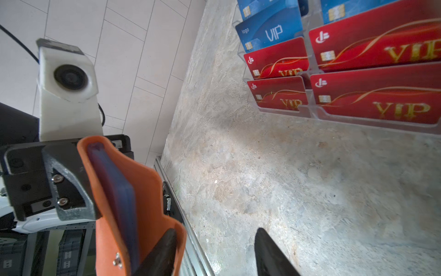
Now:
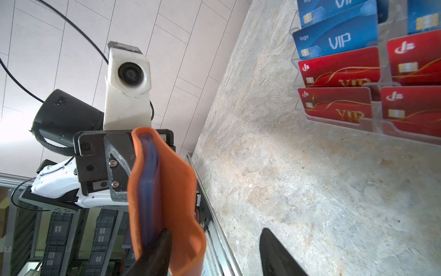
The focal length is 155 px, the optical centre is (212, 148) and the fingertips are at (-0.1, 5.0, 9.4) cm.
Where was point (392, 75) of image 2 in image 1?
[317, 63]
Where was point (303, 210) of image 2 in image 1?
[262, 198]
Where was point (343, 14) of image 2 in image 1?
[273, 7]
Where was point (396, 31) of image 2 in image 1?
[315, 22]
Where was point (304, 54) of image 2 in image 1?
[248, 48]
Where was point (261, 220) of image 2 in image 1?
[226, 214]
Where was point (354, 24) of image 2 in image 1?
[283, 16]
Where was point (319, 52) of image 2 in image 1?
[260, 45]
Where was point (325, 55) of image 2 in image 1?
[264, 47]
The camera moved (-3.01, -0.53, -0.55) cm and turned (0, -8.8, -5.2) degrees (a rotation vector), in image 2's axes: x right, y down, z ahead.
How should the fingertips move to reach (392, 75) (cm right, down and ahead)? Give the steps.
In image 1: (317, 63)
Lens distortion: small
Without the rotation = (317, 63) rotated by (0, 8.8, 5.2) degrees = (365, 64)
Parallax in x = 365 - 392 = -27 px
Pixels from centre = 365 - 212 = 153 px
Depth = (focal length × move right - pixels from centre × move ahead) / parallax = (155 × (-3.01) - 153 × (-0.55)) / (-27) = (-466.55 - (-84.15)) / (-27) = -382.4 / (-27) = 14.2 cm
Right of the camera ≈ 16.5 cm
Down from the camera ≈ -6.3 cm
Offset = (right, down, depth) - fingertips = (16.5, -6.3, 14.2) - (-0.1, 5.0, 9.4) = (16.6, -11.3, 4.8) cm
Between the fingers? no
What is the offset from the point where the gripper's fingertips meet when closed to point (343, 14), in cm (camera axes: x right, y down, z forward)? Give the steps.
In image 1: (273, 7)
Lens distortion: small
Without the rotation = (273, 7) rotated by (0, 8.8, 5.2) degrees = (317, 3)
Parallax in x = 317 - 343 = -26 px
Pixels from centre = 317 - 212 = 105 px
Depth = (focal length × move right - pixels from centre × move ahead) / parallax = (155 × (-3.01) - 105 × (-0.55)) / (-26) = (-466.55 - (-57.75)) / (-26) = -408.8 / (-26) = 15.7 cm
Right of the camera ≈ 13.3 cm
Down from the camera ≈ -12.8 cm
Offset = (right, down, depth) - fingertips = (13.3, -12.8, 15.7) - (-0.1, 5.0, 9.4) = (13.4, -17.8, 6.3) cm
Between the fingers? no
